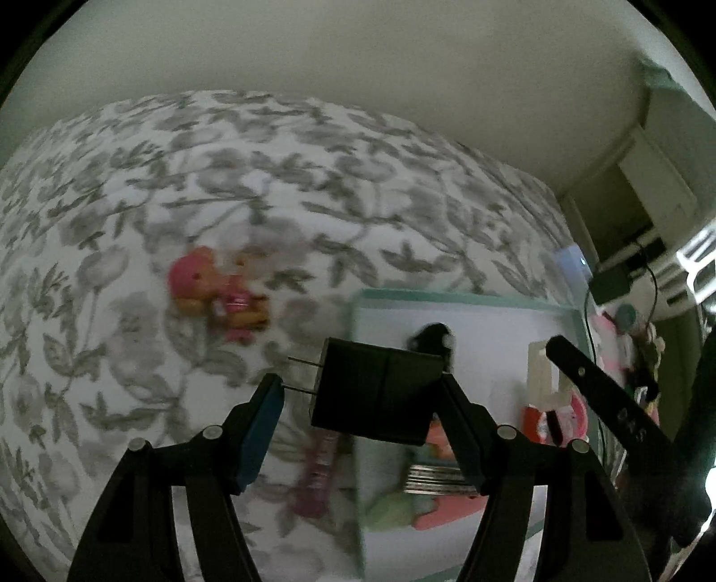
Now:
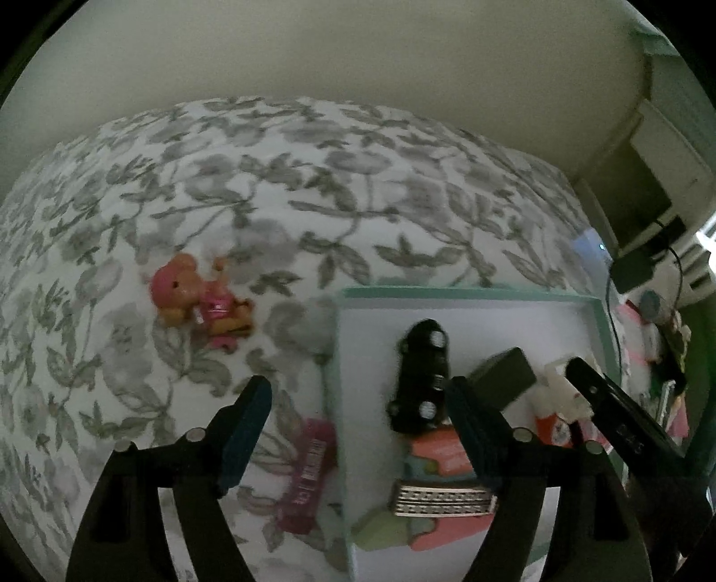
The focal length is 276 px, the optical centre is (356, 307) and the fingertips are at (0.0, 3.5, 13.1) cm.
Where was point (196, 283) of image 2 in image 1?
[216, 276]
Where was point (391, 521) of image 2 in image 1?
[398, 501]
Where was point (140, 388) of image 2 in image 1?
[150, 379]
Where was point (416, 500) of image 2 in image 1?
[424, 478]
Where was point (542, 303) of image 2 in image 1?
[529, 311]
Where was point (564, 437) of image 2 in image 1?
[544, 433]
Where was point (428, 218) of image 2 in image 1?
[428, 227]
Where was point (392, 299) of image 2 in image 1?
[400, 301]
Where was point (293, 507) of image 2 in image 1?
[307, 492]
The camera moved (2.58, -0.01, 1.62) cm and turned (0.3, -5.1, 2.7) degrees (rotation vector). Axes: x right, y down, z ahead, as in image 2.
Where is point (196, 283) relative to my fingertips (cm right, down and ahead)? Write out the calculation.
Same point in image 1: (216, 276)
Lens distortion: too large to triangulate
Depth by eye ≈ 15.9 cm
Right of the camera ≈ -10.6 cm
Down from the camera ≈ -1.6 cm
From the fingertips = (right, down, depth) - fingertips = (-10.6, -1.6, 15.9) - (0.0, 3.5, 13.1) = (-10.6, -5.1, 2.8) cm
Between the fingers? no
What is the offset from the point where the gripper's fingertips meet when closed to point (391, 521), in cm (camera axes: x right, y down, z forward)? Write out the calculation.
Same point in image 1: (398, 501)
Lens distortion: too large to triangulate
Depth by eye ≈ 13.2 cm
Right of the camera ≈ 2.2 cm
Down from the camera ≈ 13.2 cm
From the fingertips = (right, down, depth) - fingertips = (2.2, 13.2, 13.2) - (0.0, 3.5, 13.1) = (2.2, 9.7, 0.1) cm
Between the fingers? no
